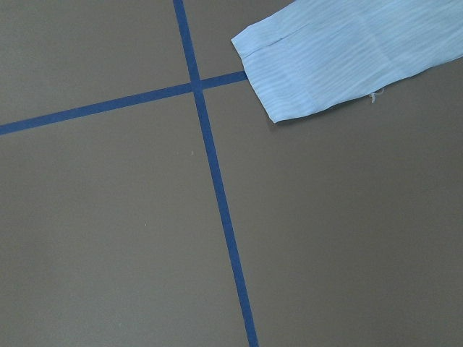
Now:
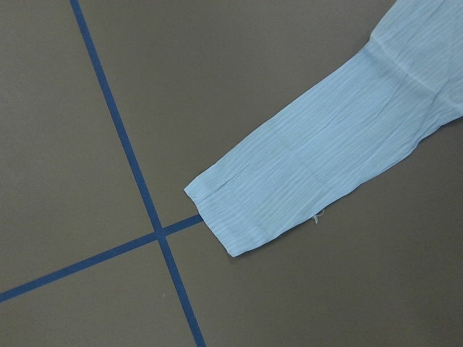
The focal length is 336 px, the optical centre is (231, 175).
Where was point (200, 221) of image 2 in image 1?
[244, 79]
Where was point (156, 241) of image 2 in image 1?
[191, 94]
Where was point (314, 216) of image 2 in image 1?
[371, 94]
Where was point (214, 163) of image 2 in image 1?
[270, 15]
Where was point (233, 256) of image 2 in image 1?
[274, 121]
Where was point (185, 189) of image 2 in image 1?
[233, 40]
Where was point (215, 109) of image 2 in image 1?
out of view
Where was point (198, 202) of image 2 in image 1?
[245, 56]
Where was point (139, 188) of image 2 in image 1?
[181, 29]
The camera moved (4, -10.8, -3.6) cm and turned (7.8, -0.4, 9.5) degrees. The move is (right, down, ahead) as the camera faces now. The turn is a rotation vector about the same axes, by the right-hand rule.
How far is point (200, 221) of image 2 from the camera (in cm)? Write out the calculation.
In image 1: (244, 79)
Lens distortion: small
Corrected for the turn = (244, 79) rotated by (-7.8, 0.4, -9.5) degrees = (234, 126)
Parallax in y = 126 - 221 = -95 px
Pixels from centre = 126 - 175 = -49 px
Depth = (focal length * move down - pixels from centre * move ahead) / parallax = (336 * (-10.8) - (-49) * (-3.6)) / (-95) = (-3628.8 - 176.4) / (-95) = -3805.2 / (-95) = 40.1 cm
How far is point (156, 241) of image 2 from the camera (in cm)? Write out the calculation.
In image 1: (191, 94)
Lens distortion: small
Corrected for the turn = (191, 94) rotated by (-7.8, 0.4, -9.5) degrees = (185, 148)
Parallax in y = 148 - 241 = -93 px
Pixels from centre = 148 - 175 = -27 px
Depth = (focal length * move down - pixels from centre * move ahead) / parallax = (336 * (-10.8) - (-27) * (-3.6)) / (-93) = (-3628.8 - 97.2) / (-93) = -3726 / (-93) = 40.1 cm
